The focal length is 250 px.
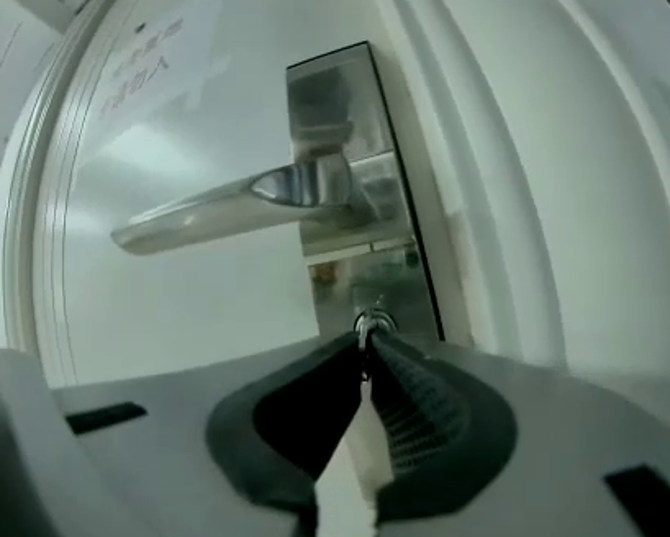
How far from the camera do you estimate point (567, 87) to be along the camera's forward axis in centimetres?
6.4

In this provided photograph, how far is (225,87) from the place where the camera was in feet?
0.589

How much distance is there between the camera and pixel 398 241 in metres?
0.125

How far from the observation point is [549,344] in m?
0.086

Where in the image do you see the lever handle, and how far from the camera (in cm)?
[210, 212], 9.5 cm

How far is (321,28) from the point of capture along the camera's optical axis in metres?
0.148

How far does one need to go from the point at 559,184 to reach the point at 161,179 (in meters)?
0.295

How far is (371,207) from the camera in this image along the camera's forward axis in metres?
0.129

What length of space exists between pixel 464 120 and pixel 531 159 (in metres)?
0.038

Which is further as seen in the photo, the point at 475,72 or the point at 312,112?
the point at 312,112

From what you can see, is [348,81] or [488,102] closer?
[488,102]

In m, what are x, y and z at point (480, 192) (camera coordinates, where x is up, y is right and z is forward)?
(0.032, 0.066, 0.096)

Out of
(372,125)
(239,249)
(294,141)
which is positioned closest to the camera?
(372,125)

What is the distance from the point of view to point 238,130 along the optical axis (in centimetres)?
17.3

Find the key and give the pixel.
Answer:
(369, 326)

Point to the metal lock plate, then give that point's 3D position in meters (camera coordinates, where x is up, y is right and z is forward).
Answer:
(335, 100), at (0.108, -0.002, 0.137)

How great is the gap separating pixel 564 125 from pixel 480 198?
0.176 ft

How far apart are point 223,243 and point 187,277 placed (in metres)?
0.047

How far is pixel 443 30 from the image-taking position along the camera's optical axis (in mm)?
92

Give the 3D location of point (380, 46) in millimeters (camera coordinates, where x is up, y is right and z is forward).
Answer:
(160, 30, 132)
